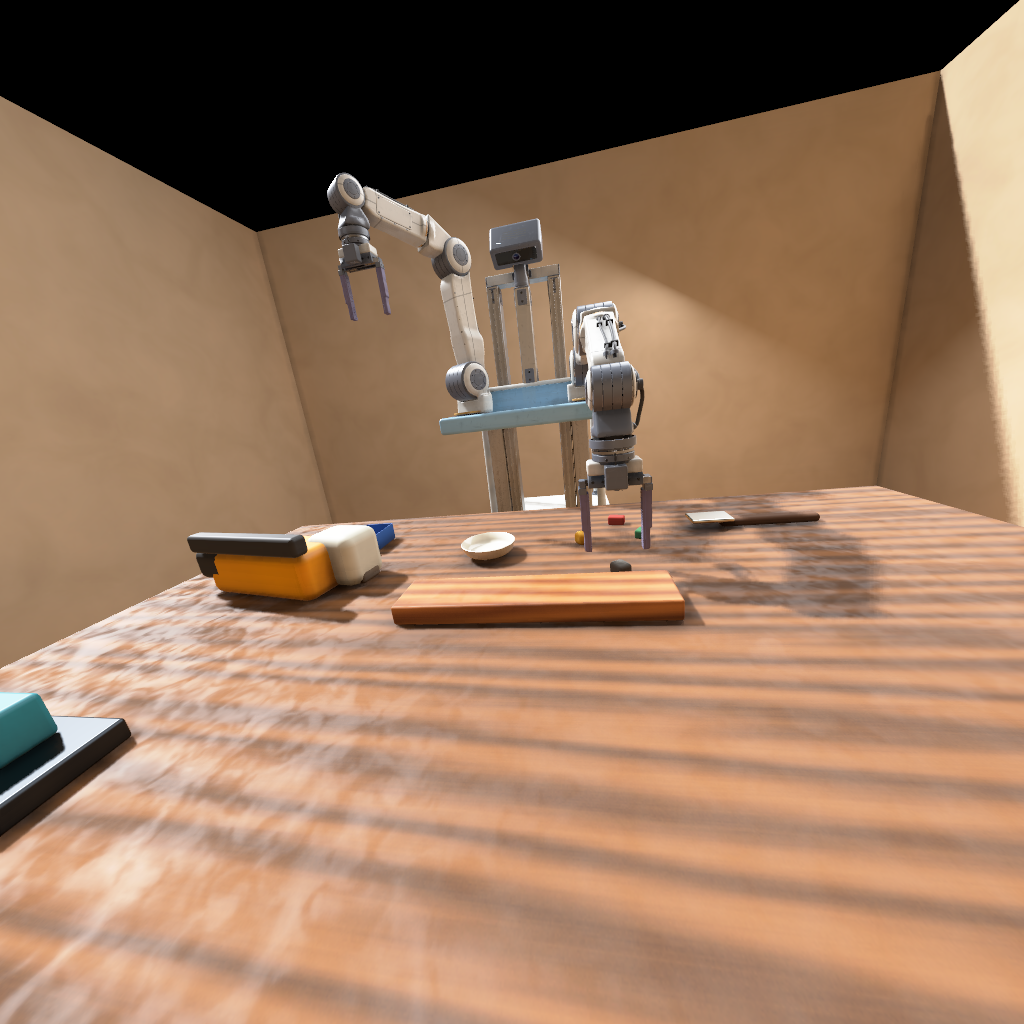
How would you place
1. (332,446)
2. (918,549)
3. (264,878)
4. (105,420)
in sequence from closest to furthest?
(264,878), (918,549), (105,420), (332,446)

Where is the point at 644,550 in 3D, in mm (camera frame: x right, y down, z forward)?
(248, 72, 692)

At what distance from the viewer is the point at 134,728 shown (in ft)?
1.315

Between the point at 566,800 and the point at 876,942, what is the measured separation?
17.0cm

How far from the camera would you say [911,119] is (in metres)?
2.307

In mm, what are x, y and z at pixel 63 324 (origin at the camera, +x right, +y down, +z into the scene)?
(-2253, -942, 1858)

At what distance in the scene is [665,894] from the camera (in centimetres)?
21.8

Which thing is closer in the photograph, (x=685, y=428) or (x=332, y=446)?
(x=685, y=428)

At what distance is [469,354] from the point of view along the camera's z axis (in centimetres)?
110.0

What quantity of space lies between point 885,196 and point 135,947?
418.1cm

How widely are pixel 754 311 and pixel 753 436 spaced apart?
0.914 m

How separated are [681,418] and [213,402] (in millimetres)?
3501

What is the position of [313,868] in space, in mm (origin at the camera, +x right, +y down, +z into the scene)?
(-136, 244, 253)

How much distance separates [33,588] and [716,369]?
4209mm

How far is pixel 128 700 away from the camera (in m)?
0.447

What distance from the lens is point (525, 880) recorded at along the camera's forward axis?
0.233 metres

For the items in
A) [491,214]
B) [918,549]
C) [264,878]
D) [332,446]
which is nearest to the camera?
[264,878]

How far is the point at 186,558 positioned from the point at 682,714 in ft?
9.886

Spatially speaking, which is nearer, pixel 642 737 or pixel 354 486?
pixel 642 737

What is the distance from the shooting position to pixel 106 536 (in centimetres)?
196.9

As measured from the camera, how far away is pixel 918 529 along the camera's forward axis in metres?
0.642

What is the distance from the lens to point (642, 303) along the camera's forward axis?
2.809 metres
